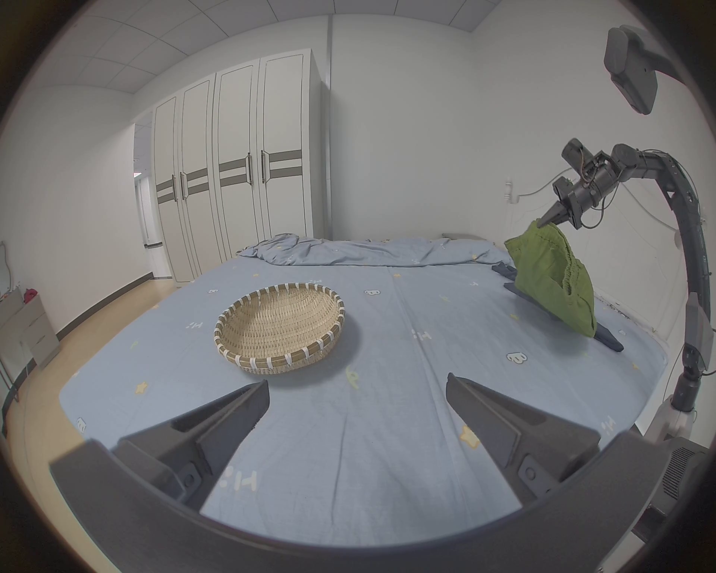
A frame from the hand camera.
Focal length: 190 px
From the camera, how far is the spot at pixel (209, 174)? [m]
~1.15 m
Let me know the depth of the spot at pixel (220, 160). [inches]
~44 in
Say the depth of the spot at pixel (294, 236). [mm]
~1145 mm
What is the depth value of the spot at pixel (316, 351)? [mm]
~296 mm
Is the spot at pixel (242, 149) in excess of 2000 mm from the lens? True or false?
False
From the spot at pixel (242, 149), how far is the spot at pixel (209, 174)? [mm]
~350 mm
